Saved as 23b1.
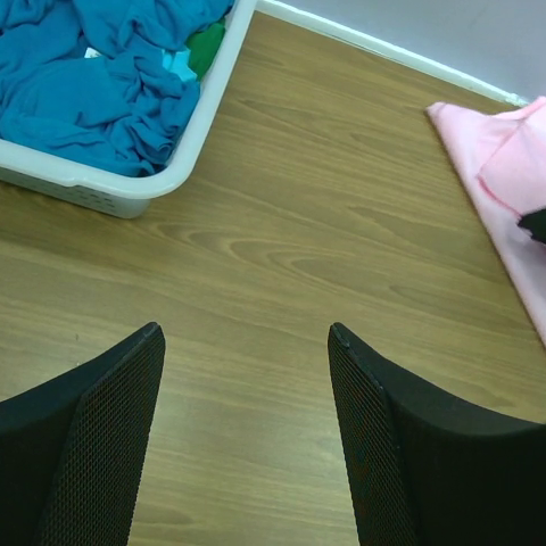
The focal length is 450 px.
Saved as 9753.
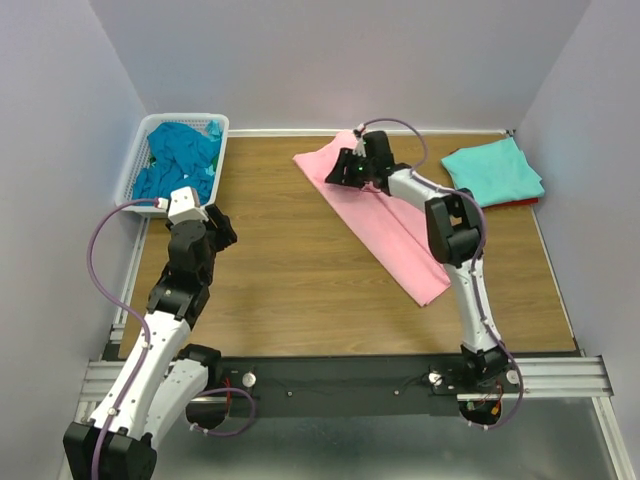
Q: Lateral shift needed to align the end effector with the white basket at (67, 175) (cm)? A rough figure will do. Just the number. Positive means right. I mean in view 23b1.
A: -11
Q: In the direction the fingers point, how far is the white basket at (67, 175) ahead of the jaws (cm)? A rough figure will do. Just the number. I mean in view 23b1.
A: 13
